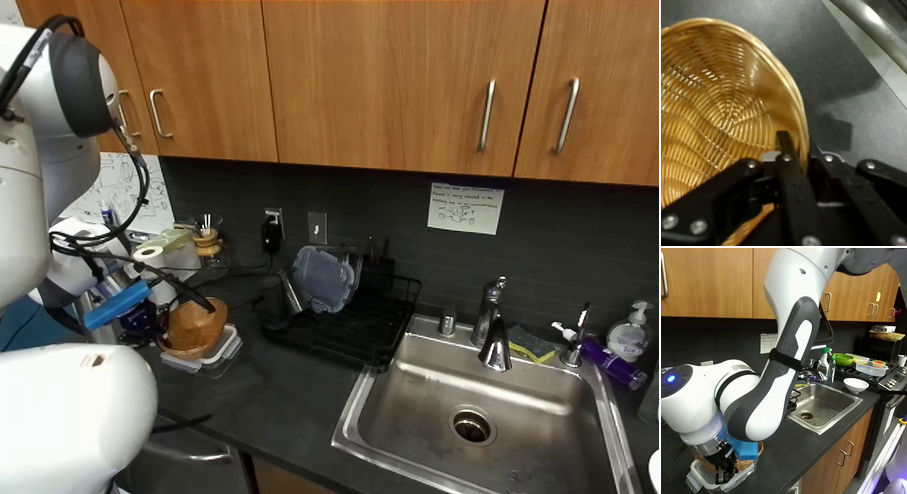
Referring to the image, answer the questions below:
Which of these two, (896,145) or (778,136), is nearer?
(778,136)

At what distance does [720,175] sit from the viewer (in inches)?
4.27

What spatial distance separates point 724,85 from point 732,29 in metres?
0.073

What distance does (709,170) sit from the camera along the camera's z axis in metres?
0.224

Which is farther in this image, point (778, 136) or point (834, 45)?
point (834, 45)

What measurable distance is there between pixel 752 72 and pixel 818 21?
0.381 feet

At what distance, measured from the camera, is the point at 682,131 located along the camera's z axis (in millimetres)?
223

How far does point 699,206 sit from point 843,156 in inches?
8.14

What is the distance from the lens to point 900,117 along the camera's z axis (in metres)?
0.258

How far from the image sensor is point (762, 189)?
122mm

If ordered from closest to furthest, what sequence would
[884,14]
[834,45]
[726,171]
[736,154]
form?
1. [726,171]
2. [736,154]
3. [834,45]
4. [884,14]

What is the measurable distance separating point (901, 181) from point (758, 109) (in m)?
0.125

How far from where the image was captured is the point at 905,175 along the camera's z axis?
123 millimetres

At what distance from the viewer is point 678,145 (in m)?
0.224

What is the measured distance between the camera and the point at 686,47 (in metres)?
0.179

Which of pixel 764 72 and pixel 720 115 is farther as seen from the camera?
pixel 720 115

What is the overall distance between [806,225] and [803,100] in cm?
20.5

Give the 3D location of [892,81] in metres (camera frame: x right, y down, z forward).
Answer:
(0.427, -0.165, 1.067)

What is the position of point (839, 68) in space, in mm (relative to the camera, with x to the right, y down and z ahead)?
(55, -55, 262)

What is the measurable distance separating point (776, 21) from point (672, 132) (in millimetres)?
158

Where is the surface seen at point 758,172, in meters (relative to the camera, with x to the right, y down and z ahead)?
(-0.012, 0.023, 0.115)

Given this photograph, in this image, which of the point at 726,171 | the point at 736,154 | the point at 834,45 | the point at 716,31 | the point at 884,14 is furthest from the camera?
the point at 884,14

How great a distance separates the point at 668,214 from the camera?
8.2 centimetres
